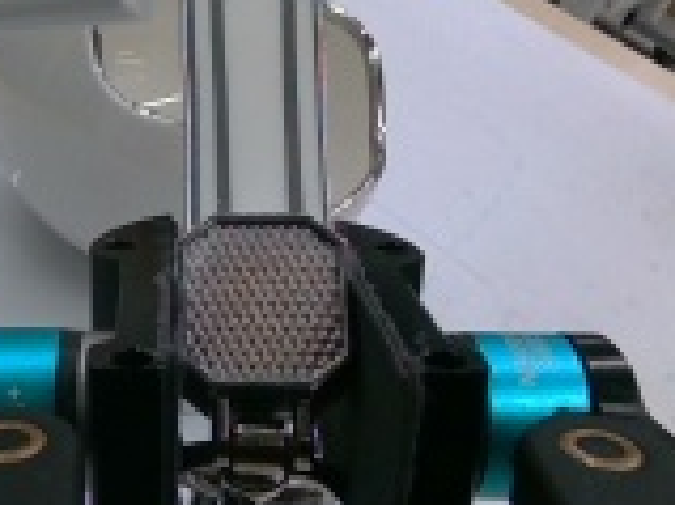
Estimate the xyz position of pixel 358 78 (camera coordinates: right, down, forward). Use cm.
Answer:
(0.6, -6.1, 32.8)

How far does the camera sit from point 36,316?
0.881 ft

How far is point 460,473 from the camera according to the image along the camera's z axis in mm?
77

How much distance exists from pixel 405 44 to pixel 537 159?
0.11 meters

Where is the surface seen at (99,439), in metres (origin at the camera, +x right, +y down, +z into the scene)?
(-0.019, 0.015, 0.073)

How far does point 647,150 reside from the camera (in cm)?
59.1

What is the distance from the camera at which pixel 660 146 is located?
0.60 m

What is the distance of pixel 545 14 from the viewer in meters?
0.76

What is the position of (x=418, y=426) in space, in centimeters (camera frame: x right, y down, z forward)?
(0.6, 1.4, 7.7)

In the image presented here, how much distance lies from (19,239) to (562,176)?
0.32 metres

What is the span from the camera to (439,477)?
3.06 inches

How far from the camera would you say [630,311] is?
0.44 metres

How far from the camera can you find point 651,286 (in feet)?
1.54

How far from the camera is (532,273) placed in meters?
0.43

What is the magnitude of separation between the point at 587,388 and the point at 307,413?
2.5 centimetres
